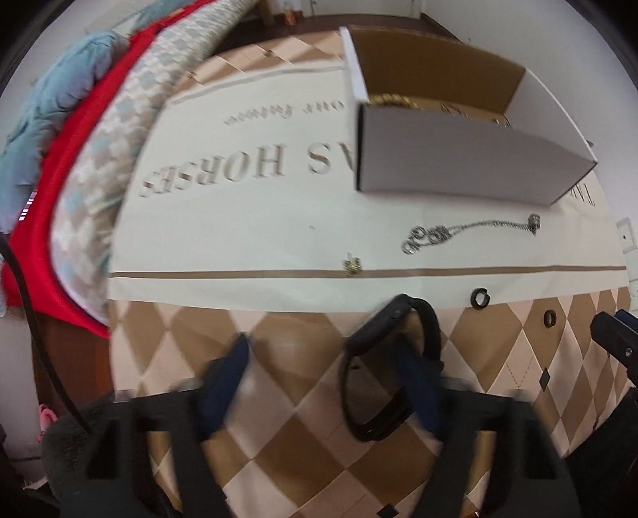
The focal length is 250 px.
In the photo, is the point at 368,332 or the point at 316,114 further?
the point at 316,114

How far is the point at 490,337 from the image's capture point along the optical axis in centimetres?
12.1

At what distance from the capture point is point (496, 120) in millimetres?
162

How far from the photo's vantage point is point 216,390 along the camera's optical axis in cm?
7.5

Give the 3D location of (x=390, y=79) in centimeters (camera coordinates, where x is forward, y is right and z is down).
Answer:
(16.1, 6.1, -16.7)

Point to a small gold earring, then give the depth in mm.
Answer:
[353, 265], 141 mm

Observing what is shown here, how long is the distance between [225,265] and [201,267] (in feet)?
0.06

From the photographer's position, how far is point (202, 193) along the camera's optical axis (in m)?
0.17

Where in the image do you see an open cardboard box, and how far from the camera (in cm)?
(459, 167), 11.7 cm

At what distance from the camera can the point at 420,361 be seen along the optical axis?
0.09 m

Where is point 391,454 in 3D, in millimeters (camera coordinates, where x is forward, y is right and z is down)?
(110, 42, 110)

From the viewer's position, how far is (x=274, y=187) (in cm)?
16.0

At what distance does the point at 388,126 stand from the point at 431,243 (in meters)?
0.08

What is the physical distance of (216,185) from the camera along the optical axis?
16.7 centimetres

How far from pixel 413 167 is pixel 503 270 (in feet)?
0.30

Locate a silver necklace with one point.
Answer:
[438,234]

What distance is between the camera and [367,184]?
14.3 cm

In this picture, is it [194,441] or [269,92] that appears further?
[269,92]

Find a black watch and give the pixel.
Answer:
[393,371]

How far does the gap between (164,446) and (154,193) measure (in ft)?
0.70

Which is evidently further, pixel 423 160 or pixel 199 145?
pixel 199 145
